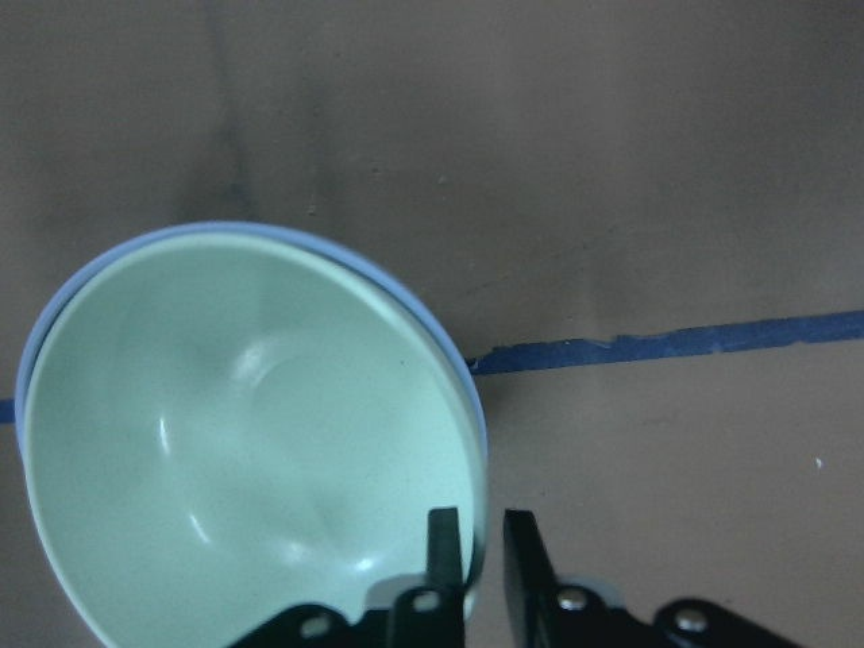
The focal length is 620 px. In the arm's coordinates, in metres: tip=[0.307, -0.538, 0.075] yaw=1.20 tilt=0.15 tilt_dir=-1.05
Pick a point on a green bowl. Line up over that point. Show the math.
Green bowl: pixel (228, 432)
Where the gripper would land: (482, 543)
Error right in the image ≈ -0.089 m
Error up in the image ≈ 0.011 m
Image right, in the arm's axes = (cos(yaw), sin(yaw)) = (cos(1.20), sin(1.20)) = (0.362, 0.932)
Image up, in the arm's axes = (-sin(yaw), cos(yaw)) = (-0.932, 0.362)
Move = error right × image right + error up × image up = -0.089 × (0.362, 0.932) + 0.011 × (-0.932, 0.362) = (-0.042, -0.079) m
Target = tip + move = (0.307, -0.538) + (-0.042, -0.079) = (0.265, -0.617) m
Length of the move = √((-0.042)² + (-0.079)²) = 0.089 m
Lined up before the move (within 0.02 m)? 0.089 ≥ 0.02, so no
